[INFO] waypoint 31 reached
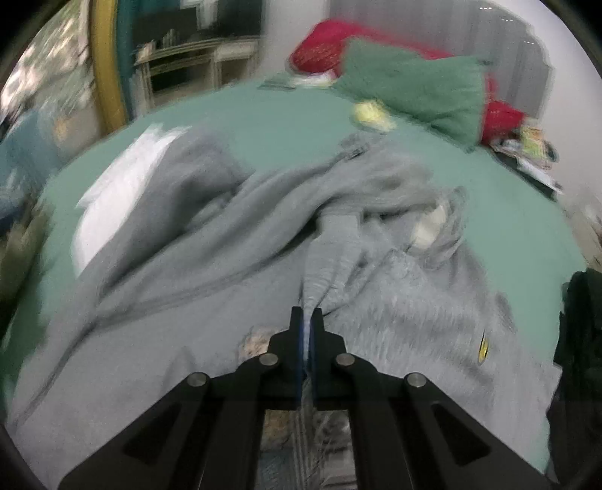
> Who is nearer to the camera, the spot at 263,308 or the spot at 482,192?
the spot at 263,308
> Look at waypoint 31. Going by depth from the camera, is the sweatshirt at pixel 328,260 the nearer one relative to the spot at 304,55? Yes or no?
yes
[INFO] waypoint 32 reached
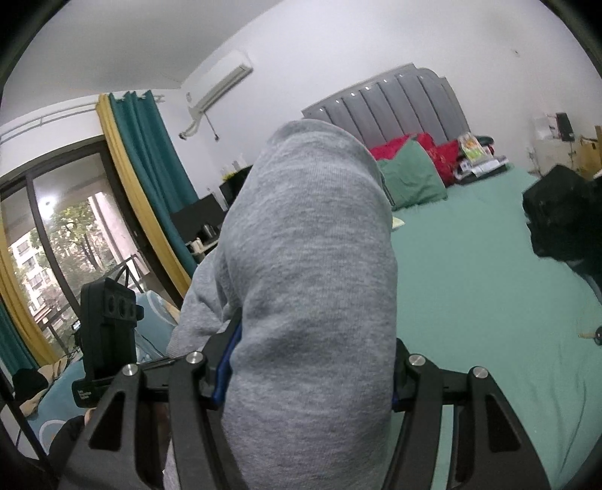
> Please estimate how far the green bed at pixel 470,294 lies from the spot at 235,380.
55.8 cm
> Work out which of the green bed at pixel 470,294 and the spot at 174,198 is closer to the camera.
the green bed at pixel 470,294
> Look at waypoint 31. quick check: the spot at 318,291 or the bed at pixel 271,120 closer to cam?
the spot at 318,291
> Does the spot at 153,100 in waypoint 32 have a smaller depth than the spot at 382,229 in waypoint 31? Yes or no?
no
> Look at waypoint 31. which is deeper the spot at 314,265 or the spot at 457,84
the spot at 457,84
